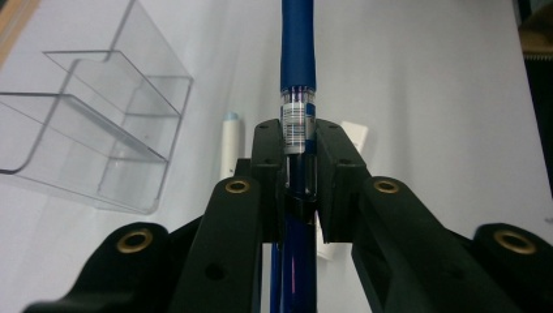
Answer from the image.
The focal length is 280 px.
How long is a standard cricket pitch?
A standard cricket pitch is 22 yards long, or about 20 metres.
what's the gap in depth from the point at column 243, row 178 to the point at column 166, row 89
140 mm
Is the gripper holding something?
Yes, something is held between its jaws.
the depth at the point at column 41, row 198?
240 mm
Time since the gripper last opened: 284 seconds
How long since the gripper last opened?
It last opened 284 seconds ago.
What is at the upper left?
It is a clear plastic holder with stepped compartments.
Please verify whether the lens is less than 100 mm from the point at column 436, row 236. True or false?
True
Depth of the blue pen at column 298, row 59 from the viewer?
104 mm
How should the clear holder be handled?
Lift it gently by its sturdy outer sides, without squeezing hard, so the plastic doesn't crack or get scratched.
